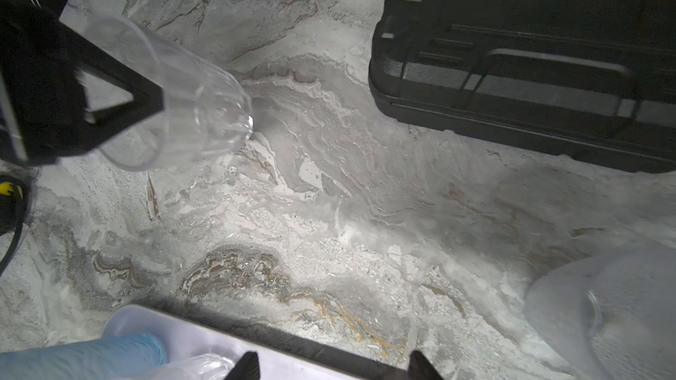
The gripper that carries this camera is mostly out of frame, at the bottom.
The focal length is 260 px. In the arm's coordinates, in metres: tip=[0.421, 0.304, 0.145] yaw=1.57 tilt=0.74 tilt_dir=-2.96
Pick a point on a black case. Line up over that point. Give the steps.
Black case: at (578, 79)
Where the gripper would land: (360, 326)
Gap right in the image ≈ 0.150 m
Gap up in the image ≈ 0.151 m
Image right, in the arm's axes = (cos(yaw), sin(yaw)) = (cos(1.57), sin(1.57)) = (0.001, 1.000)
Image up, in the arm's axes = (-sin(yaw), cos(yaw)) = (-1.000, 0.001)
Move = gap right · image right + gap up · image up = 0.150 · (0.001, 1.000) + 0.151 · (-1.000, 0.001) = (-0.151, 0.150) m
New position = tip + move = (0.421, 0.304) + (-0.151, 0.150) = (0.270, 0.454) m
Distance to move = √((-0.151)² + 0.150²) = 0.213 m
Already lined up (within 0.02 m)? 0.213 ≥ 0.02, so no
